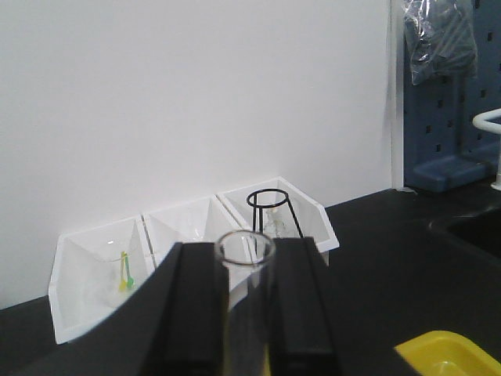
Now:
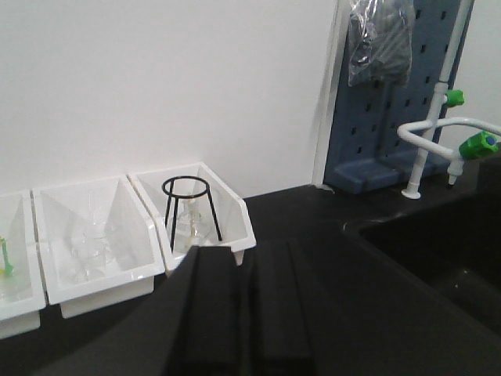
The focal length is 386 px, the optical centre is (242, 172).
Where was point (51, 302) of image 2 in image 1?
hidden
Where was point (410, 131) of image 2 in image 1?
[488, 120]
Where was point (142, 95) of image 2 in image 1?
[221, 124]
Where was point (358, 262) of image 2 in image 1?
[448, 255]
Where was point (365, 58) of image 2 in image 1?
[425, 56]
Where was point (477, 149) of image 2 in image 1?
out of view
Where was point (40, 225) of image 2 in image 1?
[152, 241]
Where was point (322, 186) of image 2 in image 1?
[403, 188]
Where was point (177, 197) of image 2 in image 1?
[260, 208]
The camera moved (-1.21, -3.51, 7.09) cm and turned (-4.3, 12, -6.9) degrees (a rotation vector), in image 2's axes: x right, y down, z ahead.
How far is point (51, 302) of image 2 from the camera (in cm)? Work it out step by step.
In image 1: hidden, so can't triangulate
Estimated depth ≈ 51.4 cm
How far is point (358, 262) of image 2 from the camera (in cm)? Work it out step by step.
In image 1: (448, 255)
Lens distortion: small
Corrected for the turn = (448, 255) rotated by (4.3, -12, 6.9) degrees = (343, 237)
Shift in y = 237 - 262 = -25 px
Pixels from centre = 237 - 172 = 65 px
Depth = (focal length × move down - pixels from centre × move ahead) / shift = (386 × (-3.51) - 65 × 7.09) / (-25) = (-1354.86 - 460.85) / (-25) = -1815.71 / (-25) = 72.6 cm
